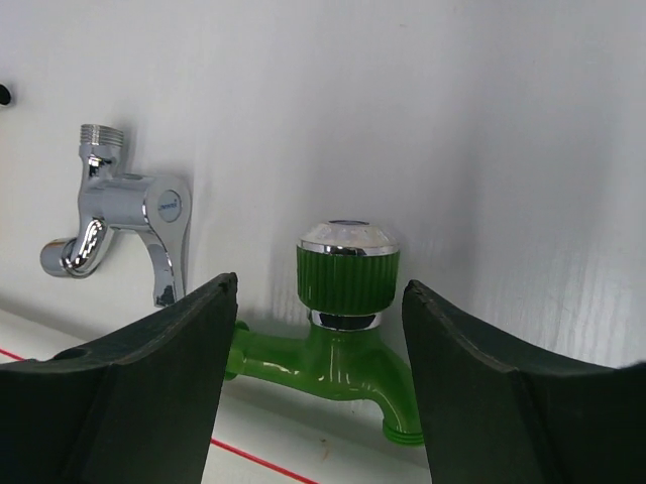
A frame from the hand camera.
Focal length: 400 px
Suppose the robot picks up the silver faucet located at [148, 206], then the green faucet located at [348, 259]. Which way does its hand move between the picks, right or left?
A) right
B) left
A)

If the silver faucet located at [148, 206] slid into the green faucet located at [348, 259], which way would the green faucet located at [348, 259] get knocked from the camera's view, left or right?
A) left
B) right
B)

